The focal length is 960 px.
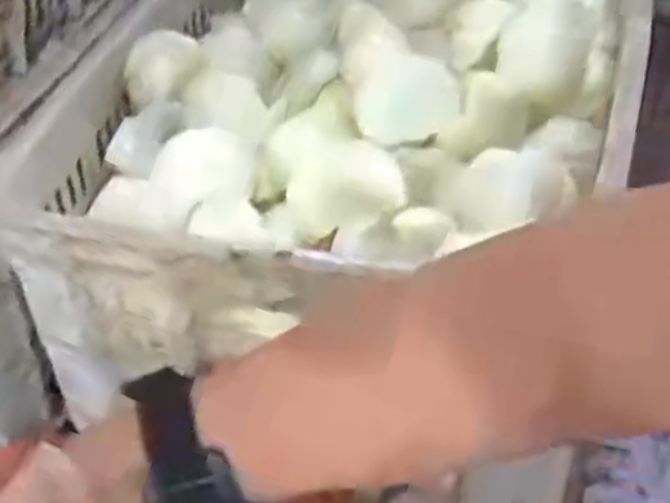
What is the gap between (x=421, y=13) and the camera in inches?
27.20

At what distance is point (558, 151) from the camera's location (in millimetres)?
599

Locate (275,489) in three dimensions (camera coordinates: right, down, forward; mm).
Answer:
(-23, 92, 373)

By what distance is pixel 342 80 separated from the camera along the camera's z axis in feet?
2.130

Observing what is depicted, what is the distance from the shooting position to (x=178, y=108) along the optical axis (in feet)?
2.102

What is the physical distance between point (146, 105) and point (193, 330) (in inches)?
7.07

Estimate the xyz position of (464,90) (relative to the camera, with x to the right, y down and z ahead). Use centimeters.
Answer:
(8.7, -10.8, 64.5)

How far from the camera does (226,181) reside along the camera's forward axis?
602mm

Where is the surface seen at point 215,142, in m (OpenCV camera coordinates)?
(-0.077, -0.070, 0.610)

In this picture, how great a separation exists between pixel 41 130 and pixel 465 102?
0.280 meters

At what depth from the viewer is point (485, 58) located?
27.88 inches

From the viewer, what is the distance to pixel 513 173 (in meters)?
0.596

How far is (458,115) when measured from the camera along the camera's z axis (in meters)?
0.647

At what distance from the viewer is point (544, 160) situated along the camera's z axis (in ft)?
1.964
